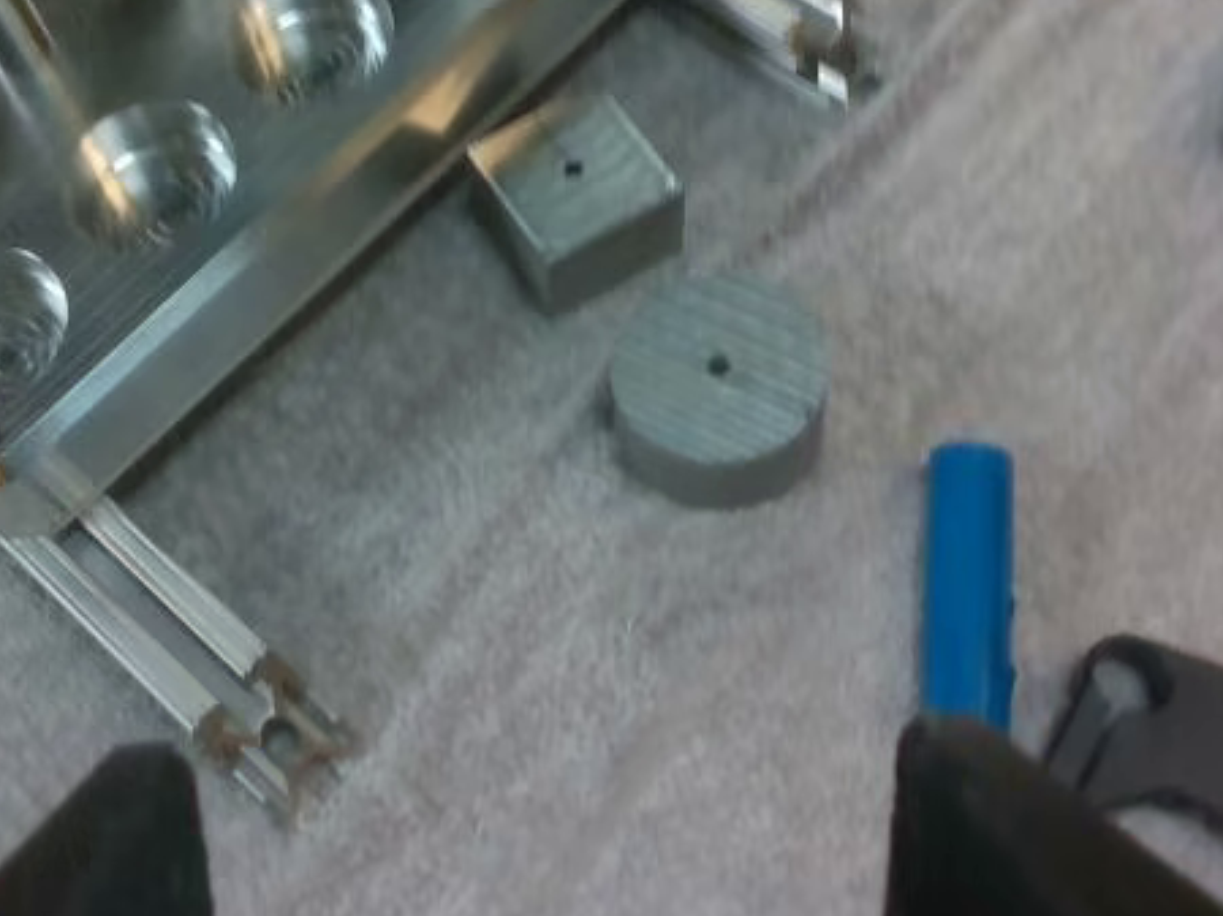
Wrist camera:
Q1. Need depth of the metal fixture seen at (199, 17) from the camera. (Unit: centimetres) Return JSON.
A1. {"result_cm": 40.1}

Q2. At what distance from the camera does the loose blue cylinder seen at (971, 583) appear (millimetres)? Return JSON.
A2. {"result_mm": 355}

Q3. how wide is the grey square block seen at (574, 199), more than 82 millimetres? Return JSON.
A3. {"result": false}

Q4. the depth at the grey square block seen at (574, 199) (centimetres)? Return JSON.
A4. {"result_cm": 39.7}

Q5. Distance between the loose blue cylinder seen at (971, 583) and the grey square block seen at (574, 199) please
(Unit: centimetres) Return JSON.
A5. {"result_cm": 12.6}

